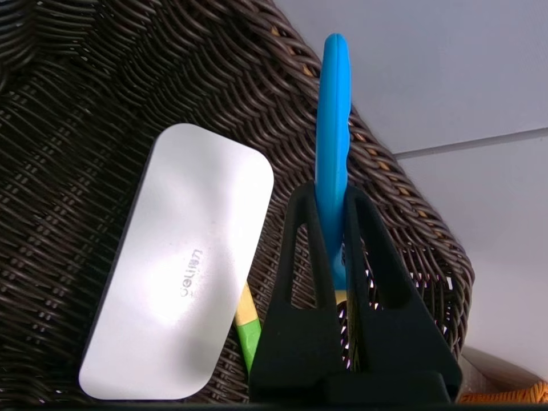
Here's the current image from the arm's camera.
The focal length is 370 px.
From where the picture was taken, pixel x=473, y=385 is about 41.6 centimeters away.
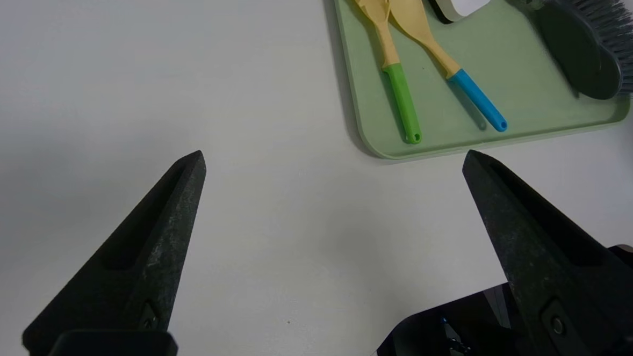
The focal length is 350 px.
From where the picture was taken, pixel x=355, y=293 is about 30.7 centimeters away.
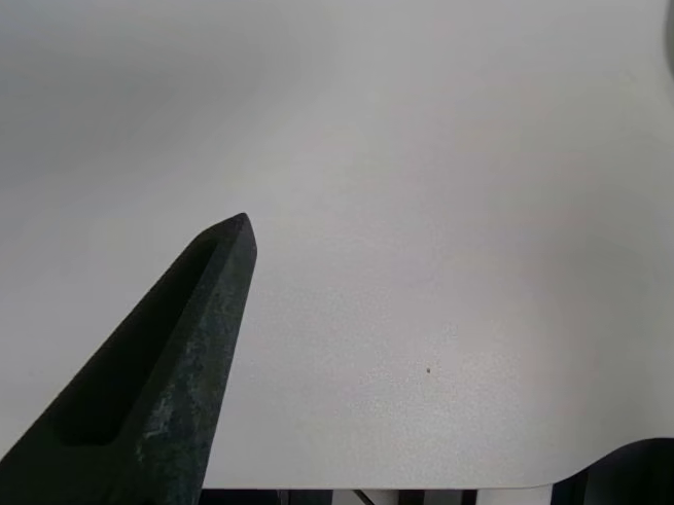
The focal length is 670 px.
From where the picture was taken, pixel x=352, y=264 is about 26.3 centimeters away.
